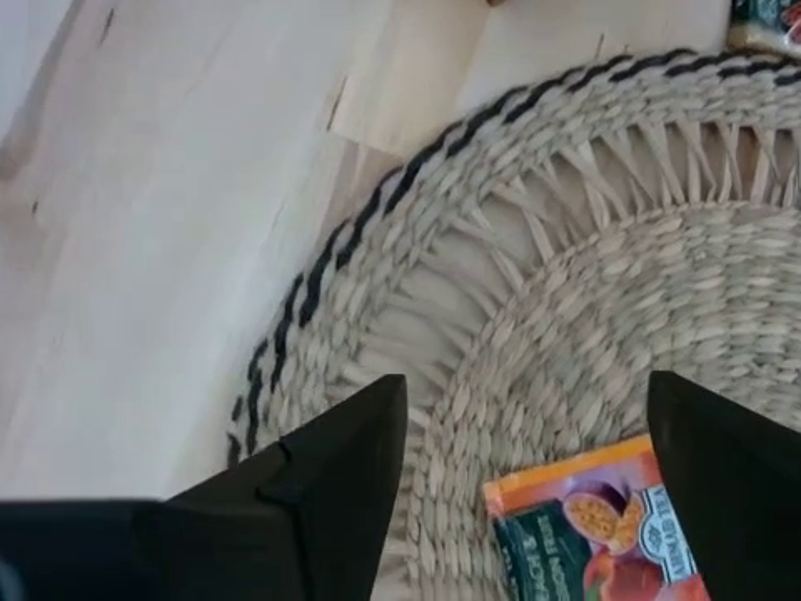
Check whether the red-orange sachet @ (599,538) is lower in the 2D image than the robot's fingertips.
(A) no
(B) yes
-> (B) yes
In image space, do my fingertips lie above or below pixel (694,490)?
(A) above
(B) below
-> (A) above
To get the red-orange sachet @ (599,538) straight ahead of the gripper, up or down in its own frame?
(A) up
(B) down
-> (B) down
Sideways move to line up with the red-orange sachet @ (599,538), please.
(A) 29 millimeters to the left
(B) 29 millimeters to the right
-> (B) 29 millimeters to the right
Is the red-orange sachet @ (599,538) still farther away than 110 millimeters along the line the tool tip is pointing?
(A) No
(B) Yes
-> (A) No
